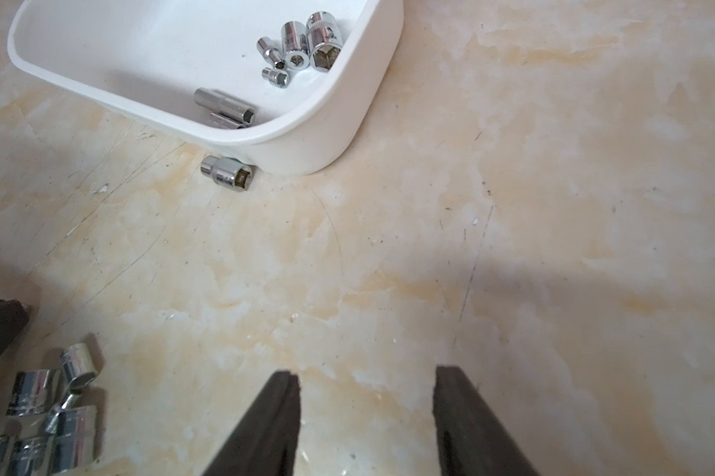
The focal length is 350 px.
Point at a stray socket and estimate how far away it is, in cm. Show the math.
Position in the image: (227, 171)
Edges: (201, 162), (251, 181)
Apparent size = √((251 - 201)² + (181 - 162)²) = 53 px
Actual size ≈ 3.3 cm
Depth = focal length × actual size / apparent size = 350 × 3.3 / 53 = 21.8 cm
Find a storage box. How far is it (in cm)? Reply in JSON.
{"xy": [334, 144], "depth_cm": 19.2}
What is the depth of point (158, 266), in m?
0.22
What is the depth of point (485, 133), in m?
0.20
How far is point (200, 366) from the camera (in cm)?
19.0
